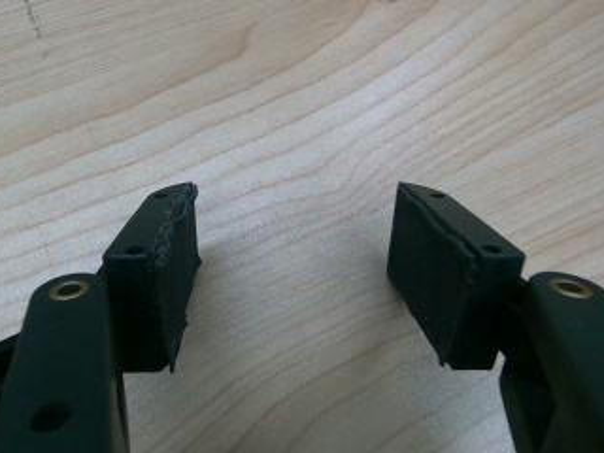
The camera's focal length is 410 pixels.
Prompt: Compare the point at (433, 316) with the point at (414, 148): which one is closer to the camera?
Response: The point at (433, 316).

Prompt: Distance from camera to the point at (536, 31): does it exceed 10 centimeters? (Y/N)
Response: Y.

Prompt: What's the difference between how far the point at (384, 53) is and how far the point at (297, 210) is from the camera? Give it in centimetres.
Response: 3.1 centimeters.

